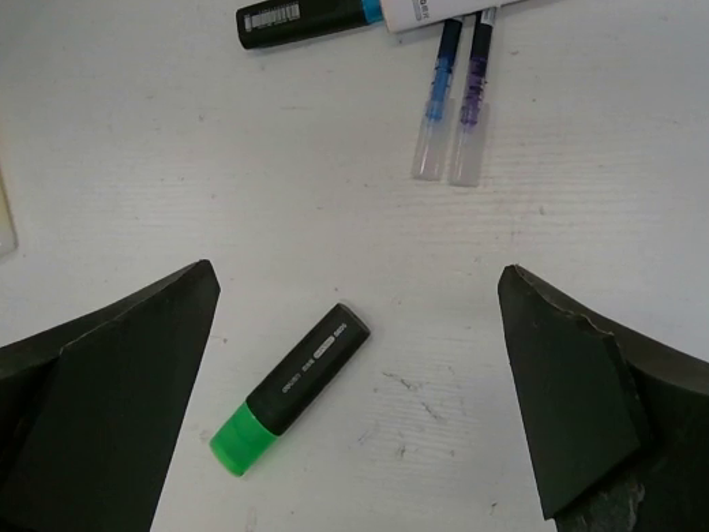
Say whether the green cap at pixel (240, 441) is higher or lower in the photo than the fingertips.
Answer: lower
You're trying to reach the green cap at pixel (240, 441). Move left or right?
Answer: left
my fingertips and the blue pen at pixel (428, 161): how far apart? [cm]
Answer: 14.5cm
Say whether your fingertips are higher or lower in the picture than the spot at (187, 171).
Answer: lower
